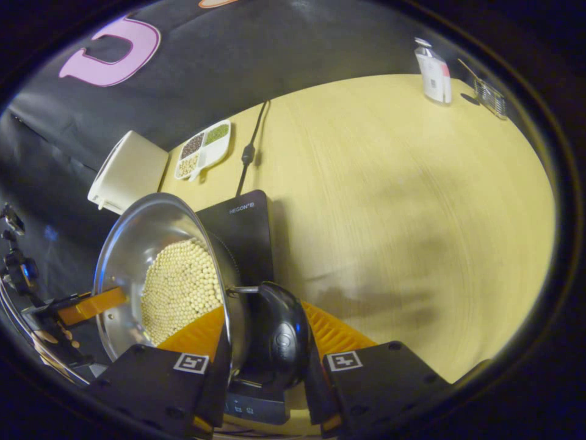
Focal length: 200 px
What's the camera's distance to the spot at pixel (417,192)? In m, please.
0.21
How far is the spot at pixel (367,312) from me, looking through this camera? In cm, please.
18
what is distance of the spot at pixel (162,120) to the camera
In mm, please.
353
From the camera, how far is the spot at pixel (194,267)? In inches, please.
8
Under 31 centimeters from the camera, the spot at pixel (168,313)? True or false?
True.
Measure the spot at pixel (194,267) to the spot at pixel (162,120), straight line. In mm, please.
442
